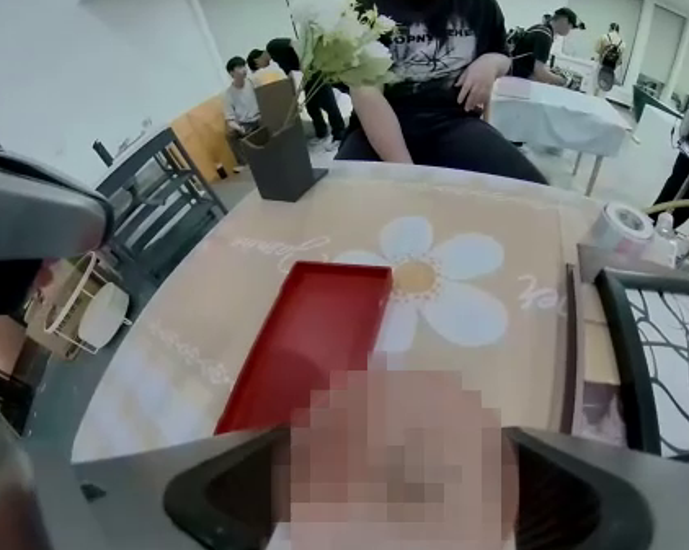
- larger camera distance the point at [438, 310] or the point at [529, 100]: The point at [529, 100].
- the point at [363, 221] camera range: 29.8 centimetres.
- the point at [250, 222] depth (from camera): 37.3 centimetres.
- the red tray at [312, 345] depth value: 20.3 centimetres.
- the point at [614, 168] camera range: 142.5 centimetres.
